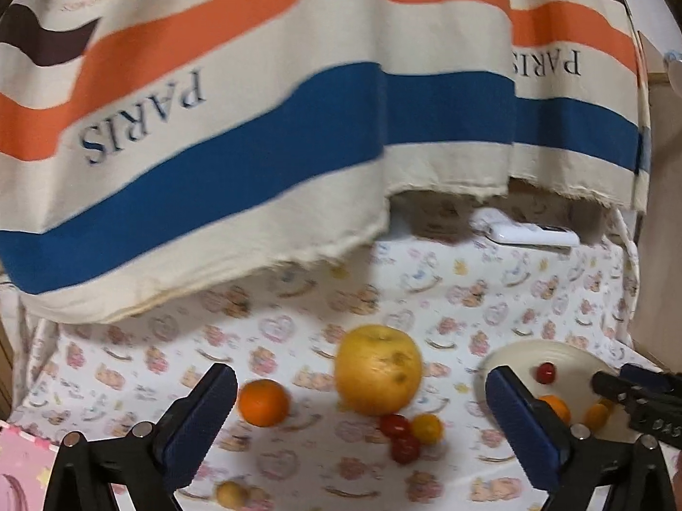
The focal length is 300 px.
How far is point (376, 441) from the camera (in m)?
0.24
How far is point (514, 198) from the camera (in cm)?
43.8
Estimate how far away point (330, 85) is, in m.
0.15
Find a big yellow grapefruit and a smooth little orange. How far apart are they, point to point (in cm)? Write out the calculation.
Big yellow grapefruit: pixel (378, 364), depth ≈ 24.2 cm
Smooth little orange: pixel (262, 399), depth ≈ 23.8 cm
Offset across the image ≈ 10.7 cm
Depth offset = 24.2 - 23.8 = 0.4 cm
Straight-line distance = √(offset across the image² + depth offset²) = √(10.7² + 0.4²) = 10.7 cm
